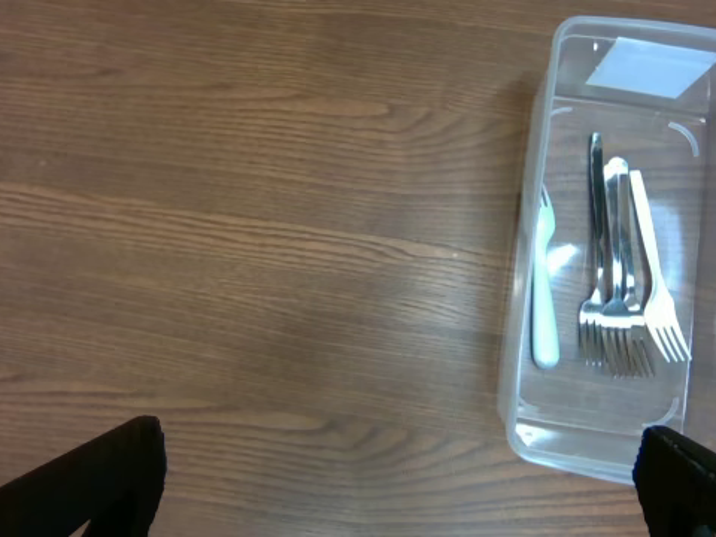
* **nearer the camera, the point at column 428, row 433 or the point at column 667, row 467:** point at column 667, row 467
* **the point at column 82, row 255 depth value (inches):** 17.7
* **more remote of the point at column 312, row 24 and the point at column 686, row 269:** point at column 312, row 24
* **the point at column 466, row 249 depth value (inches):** 16.5
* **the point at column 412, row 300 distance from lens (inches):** 16.5
